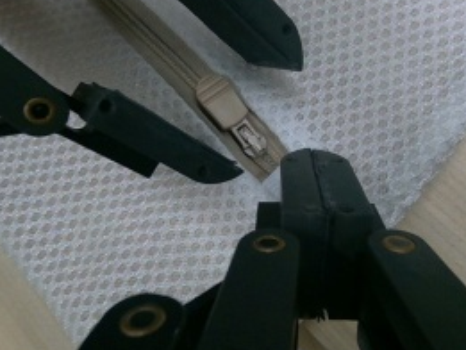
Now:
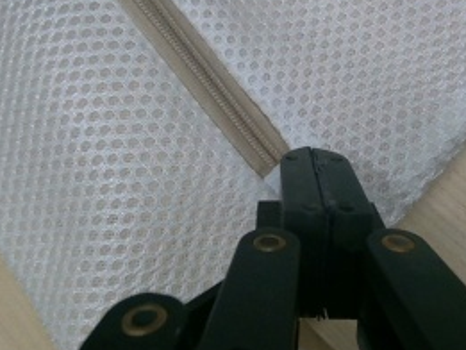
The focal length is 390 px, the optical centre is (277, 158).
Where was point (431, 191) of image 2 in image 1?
[427, 195]
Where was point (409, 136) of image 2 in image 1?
[406, 139]
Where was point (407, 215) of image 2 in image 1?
[406, 217]
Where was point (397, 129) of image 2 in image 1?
[393, 133]
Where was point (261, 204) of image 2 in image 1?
on the gripper
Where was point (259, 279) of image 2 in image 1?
on the gripper
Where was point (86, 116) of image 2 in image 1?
moved
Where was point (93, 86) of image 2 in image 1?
moved
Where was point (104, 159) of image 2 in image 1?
moved
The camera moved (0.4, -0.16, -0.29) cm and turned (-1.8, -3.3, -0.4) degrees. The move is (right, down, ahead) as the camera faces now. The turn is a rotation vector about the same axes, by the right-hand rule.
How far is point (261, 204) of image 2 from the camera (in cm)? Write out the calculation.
Same point in image 1: it moves with the camera, so can't triangulate
Estimated depth ≈ 8.8 cm
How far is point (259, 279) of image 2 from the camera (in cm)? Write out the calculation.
Same point in image 1: it moves with the camera, so can't triangulate
Estimated depth ≈ 6.0 cm
